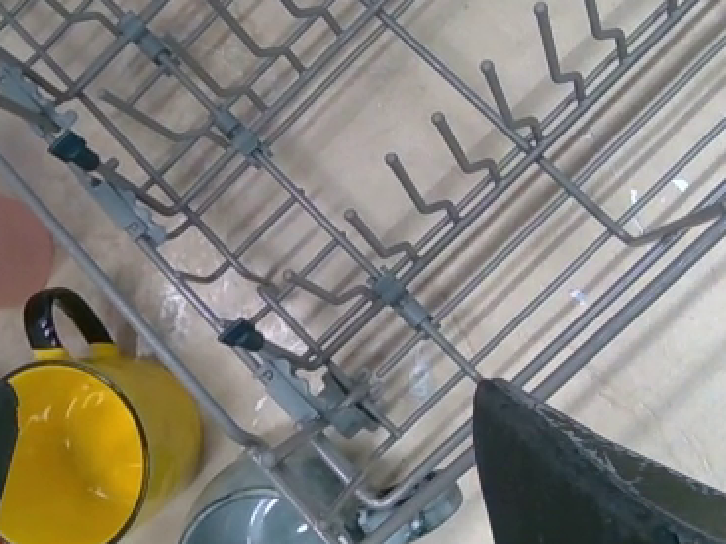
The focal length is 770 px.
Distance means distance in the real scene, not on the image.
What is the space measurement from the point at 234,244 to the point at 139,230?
6.9 cm

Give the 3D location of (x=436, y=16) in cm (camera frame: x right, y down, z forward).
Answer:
(3.7, -13.2, 40.1)

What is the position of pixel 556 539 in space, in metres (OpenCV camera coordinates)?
(0.026, 0.036, 0.108)

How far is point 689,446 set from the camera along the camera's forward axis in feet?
1.24

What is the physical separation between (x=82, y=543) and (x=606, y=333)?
0.794ft

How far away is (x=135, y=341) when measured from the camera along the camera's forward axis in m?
0.41

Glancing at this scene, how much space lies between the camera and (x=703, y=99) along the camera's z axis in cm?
38.4

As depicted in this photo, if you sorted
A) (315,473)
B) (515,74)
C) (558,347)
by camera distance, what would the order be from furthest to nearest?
(515,74) > (558,347) > (315,473)

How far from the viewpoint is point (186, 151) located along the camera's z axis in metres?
0.41

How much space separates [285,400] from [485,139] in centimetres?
17.0

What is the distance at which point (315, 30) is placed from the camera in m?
0.41

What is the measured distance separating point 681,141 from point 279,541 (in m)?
0.28

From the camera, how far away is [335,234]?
1.307 feet

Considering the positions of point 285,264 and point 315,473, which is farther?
point 285,264

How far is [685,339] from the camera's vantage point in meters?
0.38

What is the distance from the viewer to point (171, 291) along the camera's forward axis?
41.1 cm

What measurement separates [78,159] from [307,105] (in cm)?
13.2

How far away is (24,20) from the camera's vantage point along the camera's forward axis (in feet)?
1.38

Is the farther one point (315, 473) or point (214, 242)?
point (214, 242)

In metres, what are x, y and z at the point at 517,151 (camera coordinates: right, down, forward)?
(0.076, -0.060, 0.390)

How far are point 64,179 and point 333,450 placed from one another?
0.23 metres

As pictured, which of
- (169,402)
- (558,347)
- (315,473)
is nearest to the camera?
(315,473)
